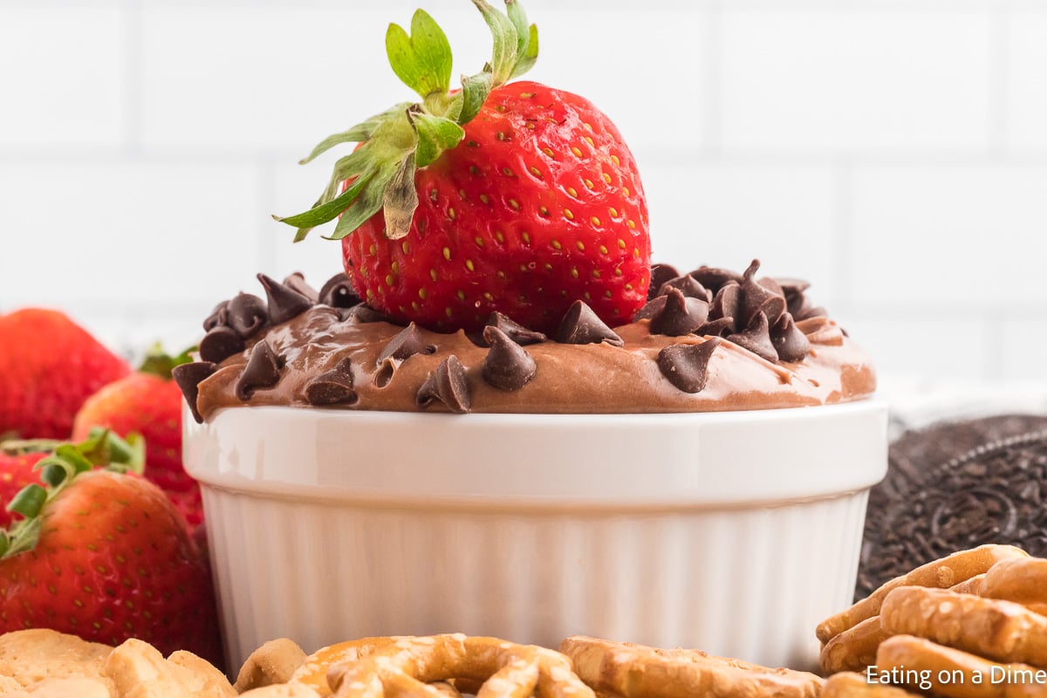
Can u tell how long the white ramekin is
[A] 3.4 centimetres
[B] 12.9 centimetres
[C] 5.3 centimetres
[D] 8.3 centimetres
D
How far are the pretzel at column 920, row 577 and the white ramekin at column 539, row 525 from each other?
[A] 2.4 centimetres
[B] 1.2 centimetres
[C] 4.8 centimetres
C
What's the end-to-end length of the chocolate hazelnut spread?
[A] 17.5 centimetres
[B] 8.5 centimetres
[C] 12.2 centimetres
B
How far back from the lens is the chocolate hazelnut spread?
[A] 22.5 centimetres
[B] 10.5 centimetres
A
